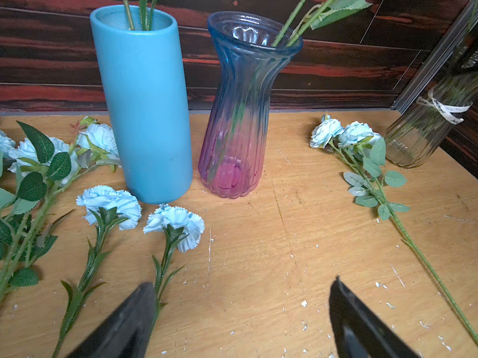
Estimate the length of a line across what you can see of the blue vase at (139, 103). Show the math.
True size ≈ 8.2 cm
Edge pixels: (108, 109), (186, 95)
Apparent size = √((186 − 108)² + (109 − 95)²) = 79 px
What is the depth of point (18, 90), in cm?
37.0
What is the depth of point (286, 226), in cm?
32.7
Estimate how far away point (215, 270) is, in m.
0.269
